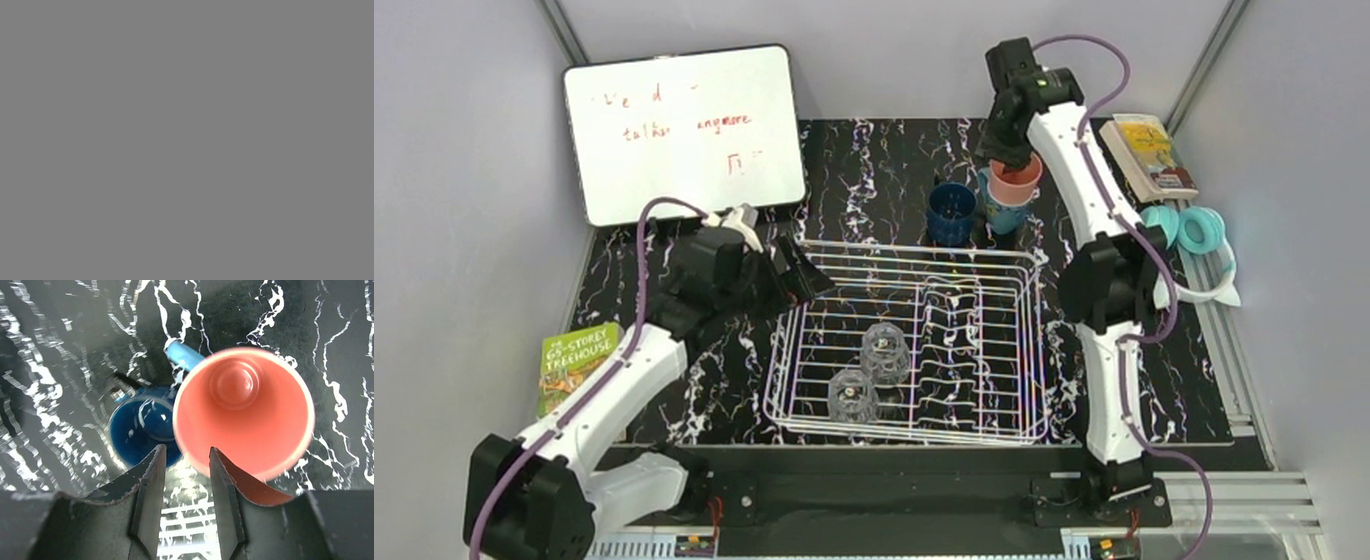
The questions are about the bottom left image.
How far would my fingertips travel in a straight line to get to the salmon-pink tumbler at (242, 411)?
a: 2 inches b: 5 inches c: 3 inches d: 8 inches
b
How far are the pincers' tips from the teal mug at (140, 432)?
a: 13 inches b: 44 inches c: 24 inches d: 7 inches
d
